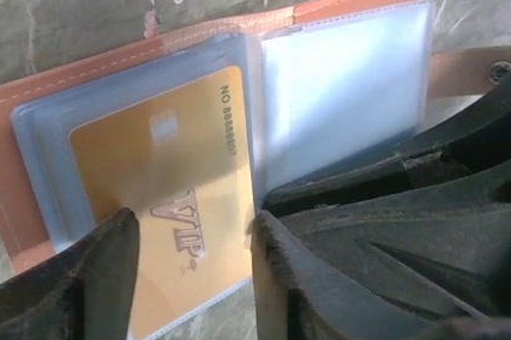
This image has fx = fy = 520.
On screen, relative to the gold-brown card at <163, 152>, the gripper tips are lower.
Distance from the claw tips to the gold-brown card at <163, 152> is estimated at 0.8 in.
